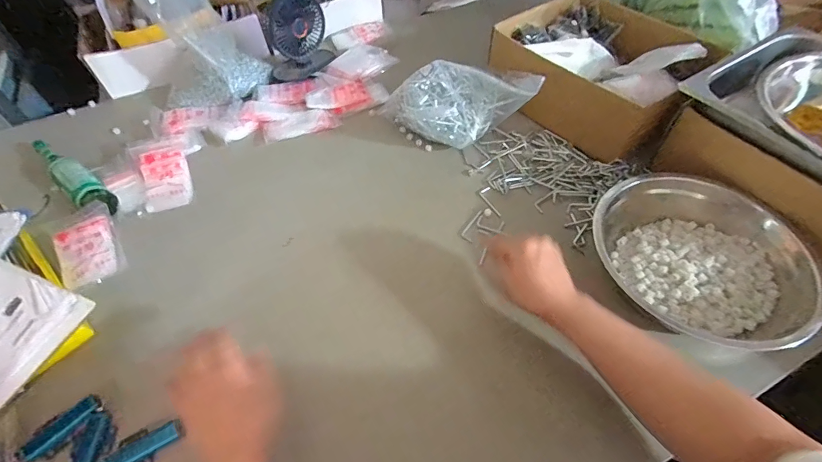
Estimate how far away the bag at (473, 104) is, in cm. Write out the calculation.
Edges: (383, 107), (544, 77)
Physical span: about 29.0 cm
Apparent span = sqrt((544 - 383)^2 + (107 - 77)^2) = 164 px
Focal length: about 390 px
Depth = focal length * physical span / apparent span = 390 * 29.0 / 164 = 69.0 cm
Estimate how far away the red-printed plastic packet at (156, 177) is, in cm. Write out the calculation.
Edges: (153, 141), (173, 208)
Physical span: about 11.8 cm
Apparent span = sqrt((173 - 153)^2 + (208 - 141)^2) = 70 px
Depth = focal length * physical span / apparent span = 390 * 11.8 / 70 = 65.7 cm
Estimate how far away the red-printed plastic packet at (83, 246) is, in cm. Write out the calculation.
Edges: (77, 210), (99, 283)
Physical span: about 11.0 cm
Apparent span = sqrt((99 - 77)^2 + (283 - 210)^2) = 76 px
Depth = focal length * physical span / apparent span = 390 * 11.0 / 76 = 56.4 cm
